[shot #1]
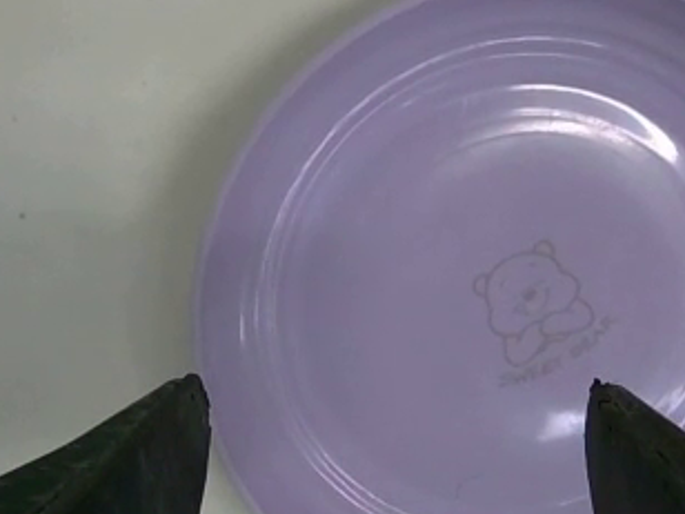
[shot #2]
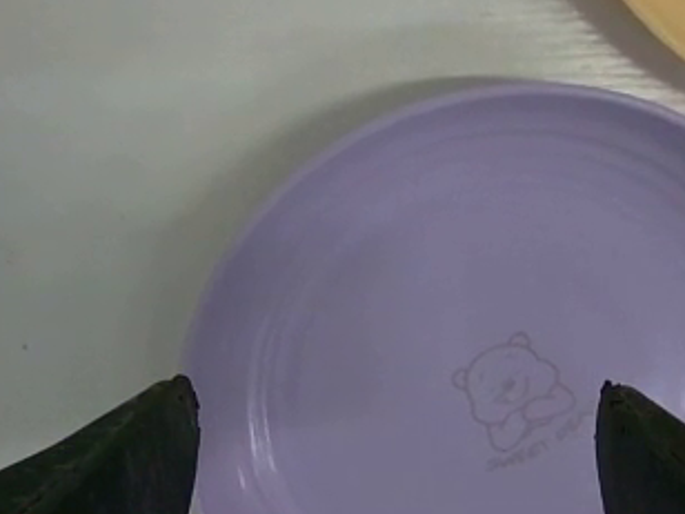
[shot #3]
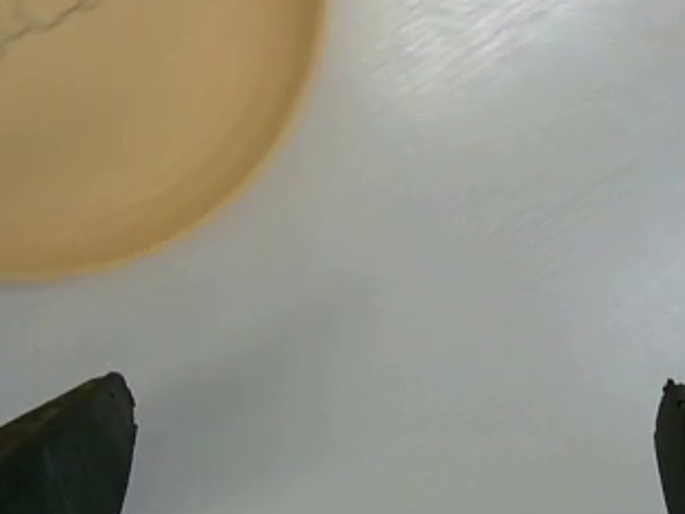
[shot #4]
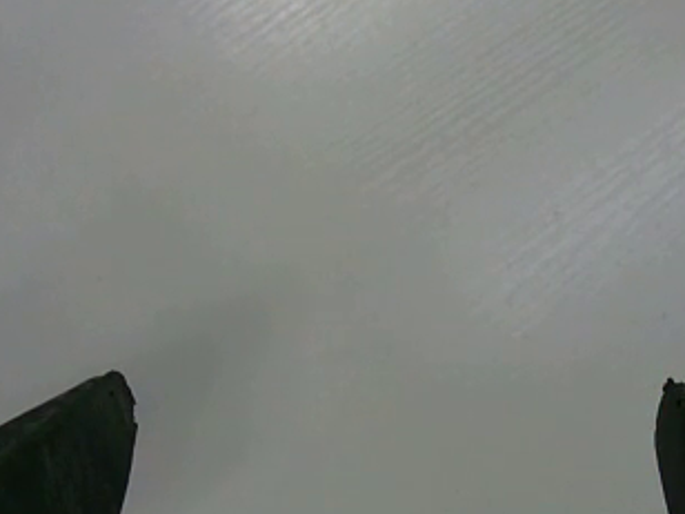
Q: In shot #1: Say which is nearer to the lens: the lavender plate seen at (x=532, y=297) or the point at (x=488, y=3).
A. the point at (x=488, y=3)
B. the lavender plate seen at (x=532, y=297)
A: A. the point at (x=488, y=3)
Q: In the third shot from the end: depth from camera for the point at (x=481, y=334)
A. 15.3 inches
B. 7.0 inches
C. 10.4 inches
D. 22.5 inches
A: C. 10.4 inches
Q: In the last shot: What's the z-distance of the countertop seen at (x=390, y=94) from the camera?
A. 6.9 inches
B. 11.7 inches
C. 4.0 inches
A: B. 11.7 inches
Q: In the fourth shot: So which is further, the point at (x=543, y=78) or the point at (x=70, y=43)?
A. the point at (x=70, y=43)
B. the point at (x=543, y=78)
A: B. the point at (x=543, y=78)
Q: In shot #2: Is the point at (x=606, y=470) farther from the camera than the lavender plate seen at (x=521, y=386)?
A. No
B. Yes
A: A. No
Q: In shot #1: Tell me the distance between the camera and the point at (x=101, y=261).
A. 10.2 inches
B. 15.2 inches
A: A. 10.2 inches
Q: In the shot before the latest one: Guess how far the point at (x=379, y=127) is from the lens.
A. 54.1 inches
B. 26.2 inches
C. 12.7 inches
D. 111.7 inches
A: C. 12.7 inches
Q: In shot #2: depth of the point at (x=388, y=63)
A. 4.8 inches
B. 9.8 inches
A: B. 9.8 inches
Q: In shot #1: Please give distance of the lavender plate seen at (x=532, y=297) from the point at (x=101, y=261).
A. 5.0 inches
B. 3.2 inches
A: A. 5.0 inches
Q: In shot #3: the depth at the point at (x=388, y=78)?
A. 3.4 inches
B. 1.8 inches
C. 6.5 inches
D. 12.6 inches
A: D. 12.6 inches
